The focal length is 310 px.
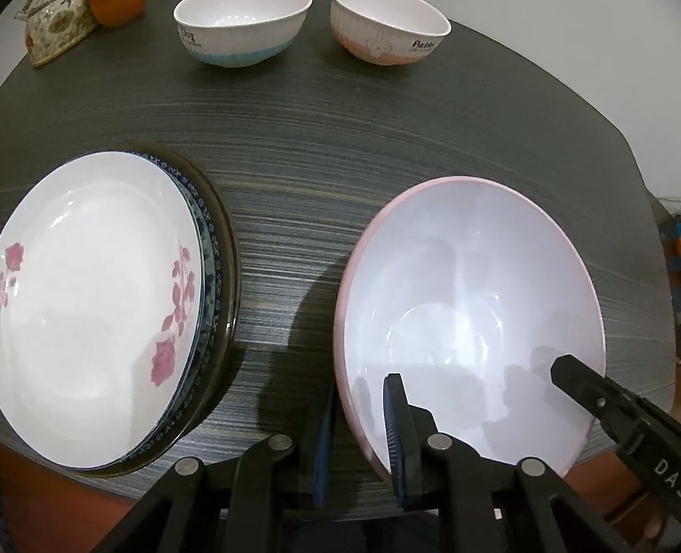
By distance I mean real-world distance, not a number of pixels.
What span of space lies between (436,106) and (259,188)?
182 mm

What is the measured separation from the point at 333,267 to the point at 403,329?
0.174ft

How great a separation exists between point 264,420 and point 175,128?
0.659ft

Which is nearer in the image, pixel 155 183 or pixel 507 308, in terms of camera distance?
pixel 155 183

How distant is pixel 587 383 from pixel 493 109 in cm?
29.0

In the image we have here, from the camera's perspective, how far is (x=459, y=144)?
0.777 feet

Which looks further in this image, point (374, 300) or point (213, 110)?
point (213, 110)

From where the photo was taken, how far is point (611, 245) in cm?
26.8

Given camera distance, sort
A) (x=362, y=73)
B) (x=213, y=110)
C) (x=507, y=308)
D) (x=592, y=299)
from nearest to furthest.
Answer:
(x=592, y=299), (x=507, y=308), (x=213, y=110), (x=362, y=73)

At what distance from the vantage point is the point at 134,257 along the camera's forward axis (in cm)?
14.3

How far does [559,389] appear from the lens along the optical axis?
0.130 metres

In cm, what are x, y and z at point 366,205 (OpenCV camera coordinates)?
(1.6, -4.5, 19.6)

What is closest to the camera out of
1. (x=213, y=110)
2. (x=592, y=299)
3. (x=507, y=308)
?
(x=592, y=299)

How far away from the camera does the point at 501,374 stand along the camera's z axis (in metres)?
0.157

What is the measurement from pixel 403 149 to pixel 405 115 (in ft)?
0.134

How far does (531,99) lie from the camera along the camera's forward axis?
1.021 ft

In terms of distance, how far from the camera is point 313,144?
0.201m

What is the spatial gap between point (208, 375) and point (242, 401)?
2.8 centimetres

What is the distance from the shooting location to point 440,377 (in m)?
0.159

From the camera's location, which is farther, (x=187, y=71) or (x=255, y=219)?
(x=187, y=71)

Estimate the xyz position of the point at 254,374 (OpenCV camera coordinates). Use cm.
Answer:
(-4.5, 5.0, 15.2)

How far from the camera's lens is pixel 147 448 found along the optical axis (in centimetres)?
10.7

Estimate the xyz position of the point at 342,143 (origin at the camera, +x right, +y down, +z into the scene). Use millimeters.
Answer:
(0, -95, 207)
